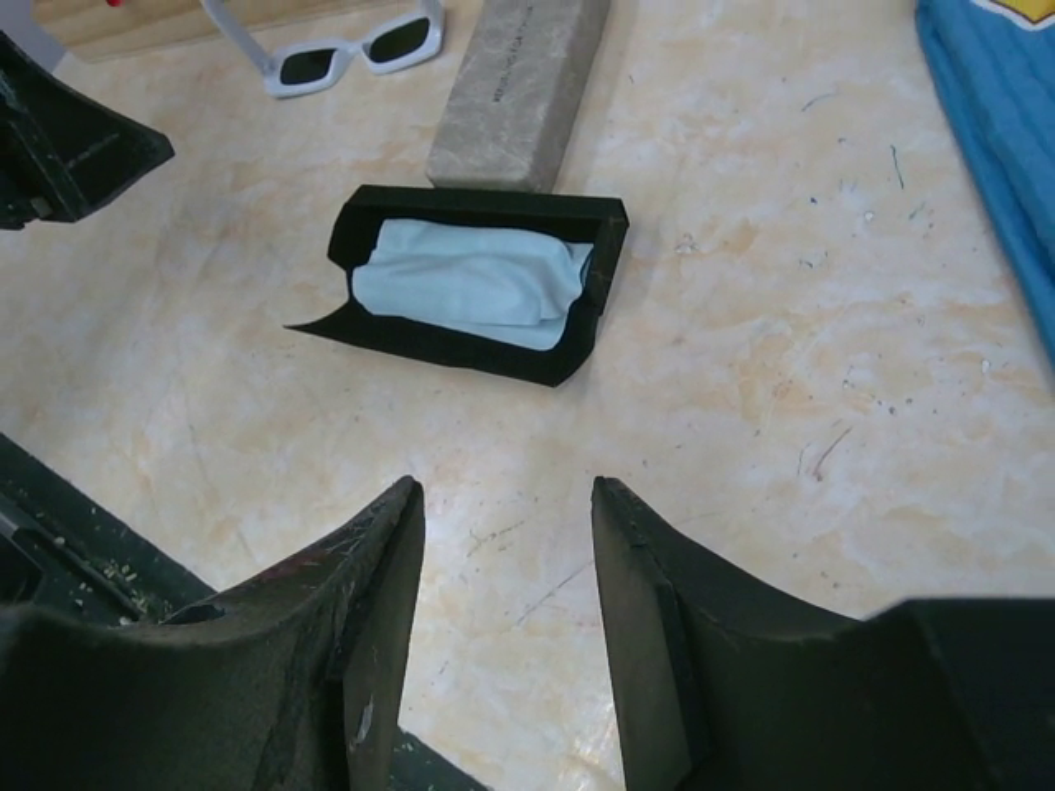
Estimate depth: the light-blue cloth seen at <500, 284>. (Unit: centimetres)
33.7 centimetres.
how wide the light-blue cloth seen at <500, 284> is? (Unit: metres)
0.061 metres.
